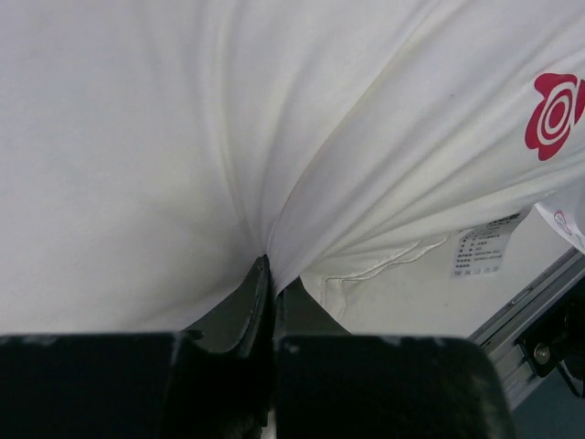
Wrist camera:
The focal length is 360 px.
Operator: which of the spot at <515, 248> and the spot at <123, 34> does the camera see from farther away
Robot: spot at <515, 248>
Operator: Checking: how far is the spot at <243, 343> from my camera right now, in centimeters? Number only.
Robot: 6.8
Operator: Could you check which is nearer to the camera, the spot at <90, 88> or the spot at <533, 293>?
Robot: spot at <90, 88>
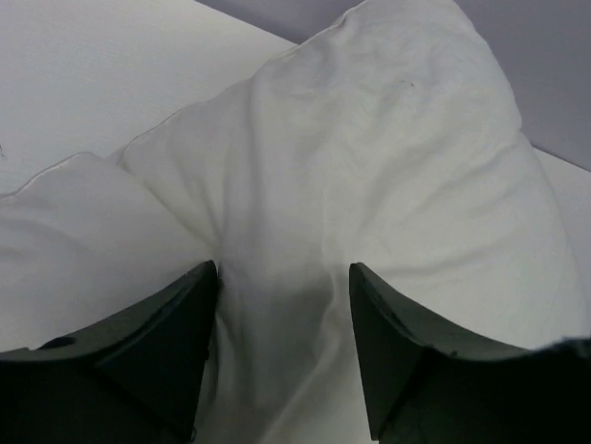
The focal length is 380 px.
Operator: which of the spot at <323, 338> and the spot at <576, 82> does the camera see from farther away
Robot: spot at <576, 82>
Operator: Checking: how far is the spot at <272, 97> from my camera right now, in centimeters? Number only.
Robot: 17.4
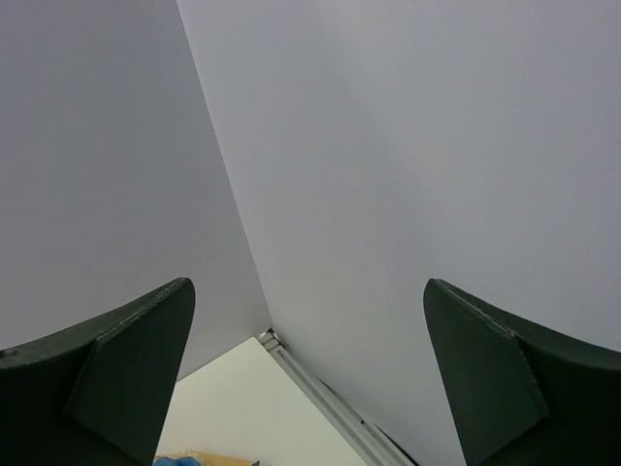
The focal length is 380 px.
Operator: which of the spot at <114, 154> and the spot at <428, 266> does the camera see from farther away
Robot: spot at <114, 154>
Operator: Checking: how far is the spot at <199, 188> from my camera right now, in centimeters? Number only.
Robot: 74.6
